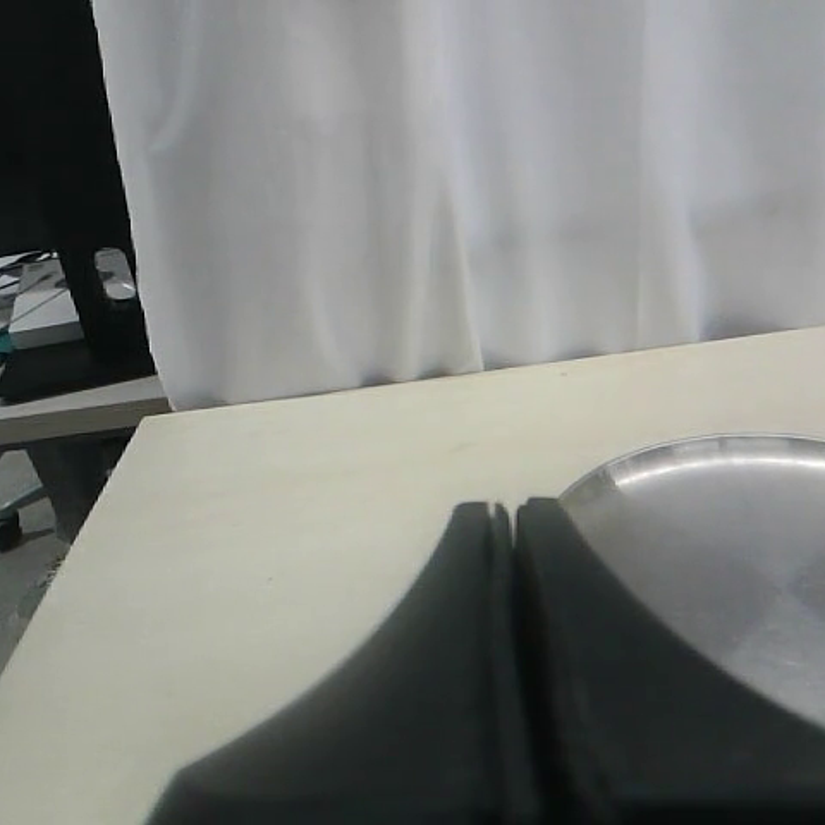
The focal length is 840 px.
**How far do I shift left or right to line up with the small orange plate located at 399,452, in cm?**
I can't spot any small orange plate.

